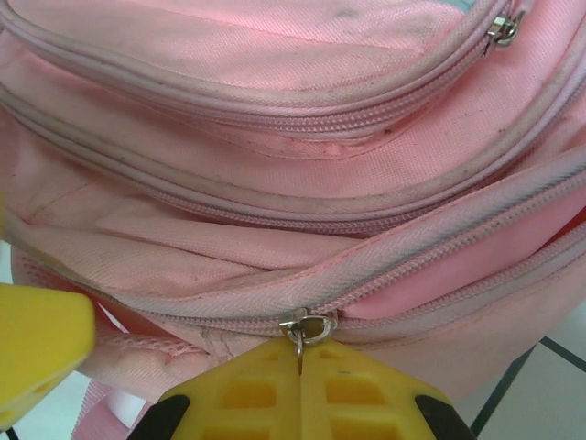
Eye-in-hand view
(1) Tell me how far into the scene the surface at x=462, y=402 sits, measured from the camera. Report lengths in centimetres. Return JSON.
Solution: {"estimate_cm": 15.2}
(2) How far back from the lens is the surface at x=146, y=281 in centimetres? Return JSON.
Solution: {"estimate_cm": 10.1}
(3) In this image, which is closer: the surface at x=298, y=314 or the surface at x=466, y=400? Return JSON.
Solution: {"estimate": "surface at x=298, y=314"}
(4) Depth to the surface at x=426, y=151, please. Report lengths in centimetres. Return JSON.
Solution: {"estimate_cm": 10.5}
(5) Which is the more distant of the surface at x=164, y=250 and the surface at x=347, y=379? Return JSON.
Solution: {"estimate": "surface at x=164, y=250"}
